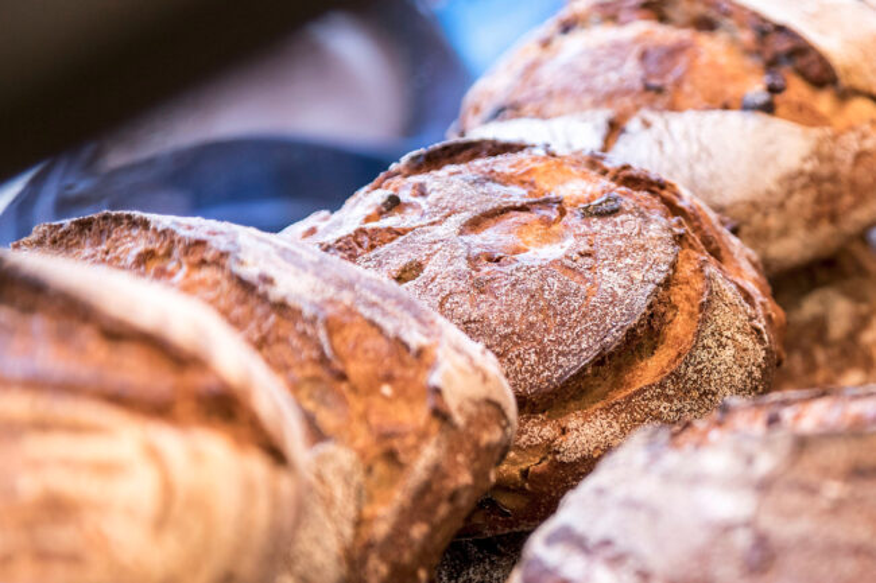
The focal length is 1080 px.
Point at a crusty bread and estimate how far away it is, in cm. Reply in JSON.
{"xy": [565, 298], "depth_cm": 42.3}
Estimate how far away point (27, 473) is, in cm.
26.5
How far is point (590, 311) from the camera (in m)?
0.421
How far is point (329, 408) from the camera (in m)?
0.334
